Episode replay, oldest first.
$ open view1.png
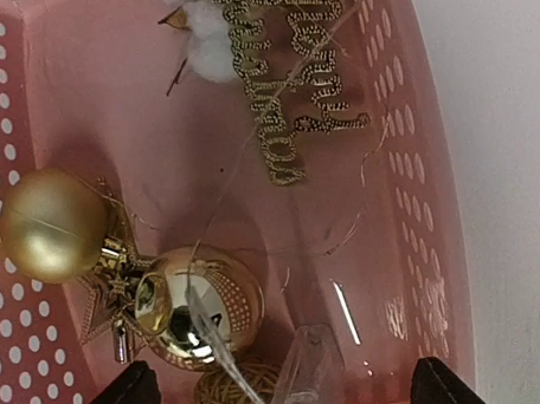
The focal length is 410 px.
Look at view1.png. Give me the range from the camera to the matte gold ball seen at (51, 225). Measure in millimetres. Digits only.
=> 168
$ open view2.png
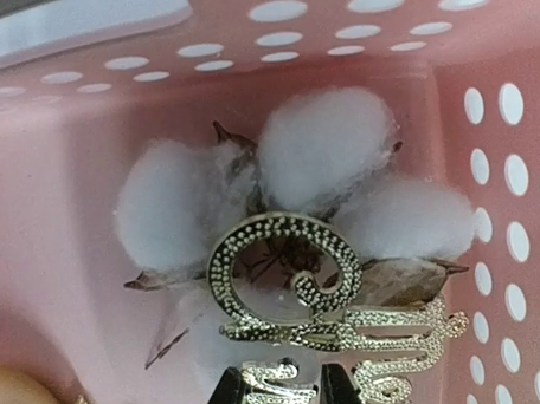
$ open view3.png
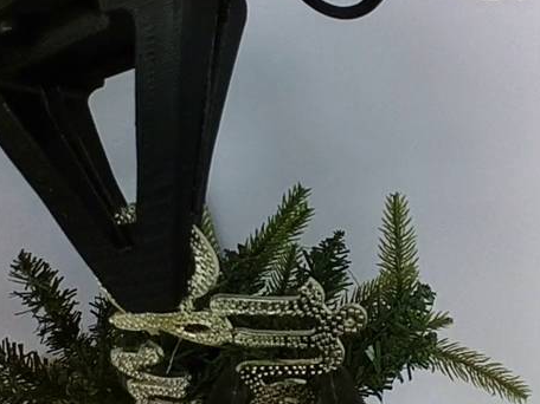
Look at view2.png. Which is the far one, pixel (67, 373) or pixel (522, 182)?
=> pixel (67, 373)
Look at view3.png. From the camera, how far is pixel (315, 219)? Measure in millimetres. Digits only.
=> 596
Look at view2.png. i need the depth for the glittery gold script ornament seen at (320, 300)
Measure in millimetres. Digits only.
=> 86
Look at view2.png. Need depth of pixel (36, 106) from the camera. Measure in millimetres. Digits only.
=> 99
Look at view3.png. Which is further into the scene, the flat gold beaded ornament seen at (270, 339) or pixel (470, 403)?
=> pixel (470, 403)
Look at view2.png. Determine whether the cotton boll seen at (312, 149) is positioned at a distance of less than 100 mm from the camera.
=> yes
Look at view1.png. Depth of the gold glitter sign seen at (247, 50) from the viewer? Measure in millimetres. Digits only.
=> 169
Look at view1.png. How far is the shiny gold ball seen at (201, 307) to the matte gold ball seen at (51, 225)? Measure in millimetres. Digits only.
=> 79
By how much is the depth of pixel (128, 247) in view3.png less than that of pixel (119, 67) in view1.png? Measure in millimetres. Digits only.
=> 112
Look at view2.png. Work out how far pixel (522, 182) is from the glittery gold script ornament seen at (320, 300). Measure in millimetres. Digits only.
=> 50
